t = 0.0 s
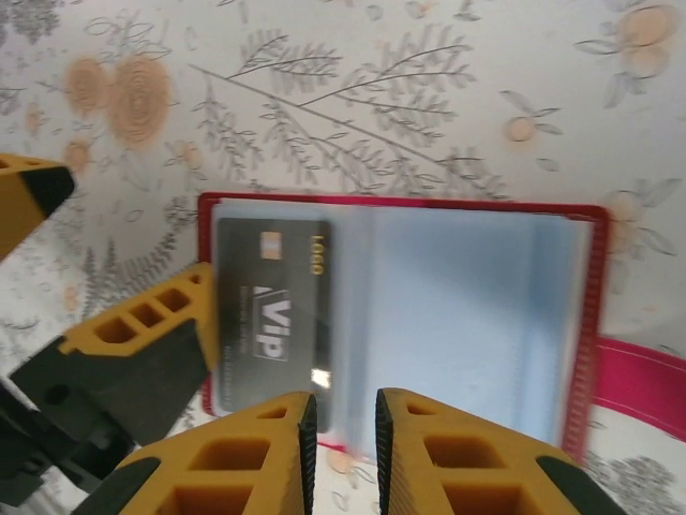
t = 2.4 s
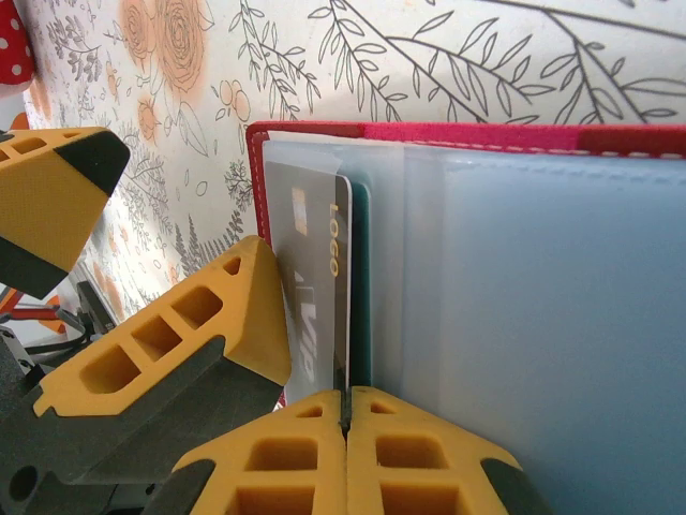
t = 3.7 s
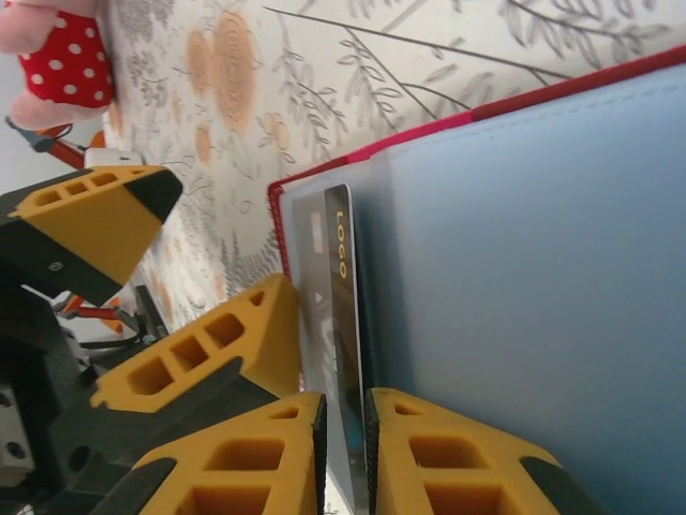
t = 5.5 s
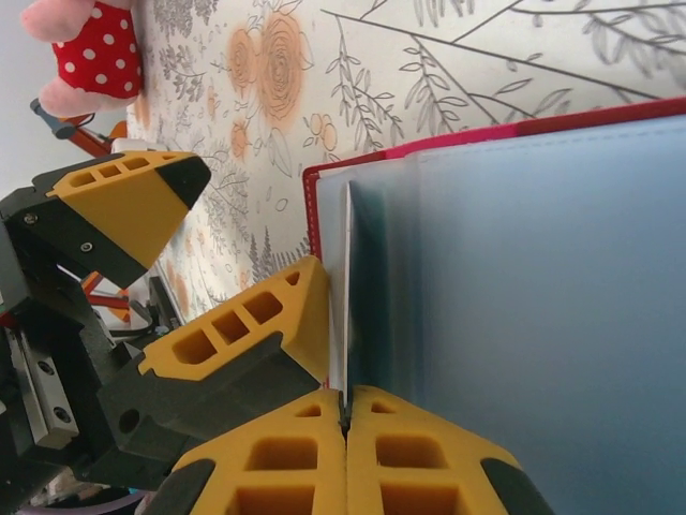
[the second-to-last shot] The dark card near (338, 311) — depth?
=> 11.1 centimetres.
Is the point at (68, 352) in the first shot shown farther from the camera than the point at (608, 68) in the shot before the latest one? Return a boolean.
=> True
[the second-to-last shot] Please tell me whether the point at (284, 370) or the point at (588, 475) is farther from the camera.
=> The point at (284, 370).
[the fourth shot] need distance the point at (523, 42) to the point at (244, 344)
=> 10.2 centimetres.
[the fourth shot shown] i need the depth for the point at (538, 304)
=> 8.6 centimetres.
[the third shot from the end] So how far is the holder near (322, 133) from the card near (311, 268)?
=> 3.4 centimetres.
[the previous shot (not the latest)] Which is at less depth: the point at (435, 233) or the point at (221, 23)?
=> The point at (435, 233).
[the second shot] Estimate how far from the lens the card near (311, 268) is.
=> 11.1 centimetres.
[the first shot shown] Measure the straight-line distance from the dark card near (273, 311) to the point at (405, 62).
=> 10.9 centimetres.
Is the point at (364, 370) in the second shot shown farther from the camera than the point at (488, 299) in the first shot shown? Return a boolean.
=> False
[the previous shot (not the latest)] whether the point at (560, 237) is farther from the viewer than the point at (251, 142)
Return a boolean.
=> False
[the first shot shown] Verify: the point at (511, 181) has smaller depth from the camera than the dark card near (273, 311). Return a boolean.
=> True
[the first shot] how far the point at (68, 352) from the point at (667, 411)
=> 17.9 centimetres.
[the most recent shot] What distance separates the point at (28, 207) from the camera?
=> 16.8 centimetres.
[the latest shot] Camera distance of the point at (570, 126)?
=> 8.1 centimetres.
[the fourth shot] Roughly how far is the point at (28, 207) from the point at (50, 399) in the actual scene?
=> 8.7 centimetres.
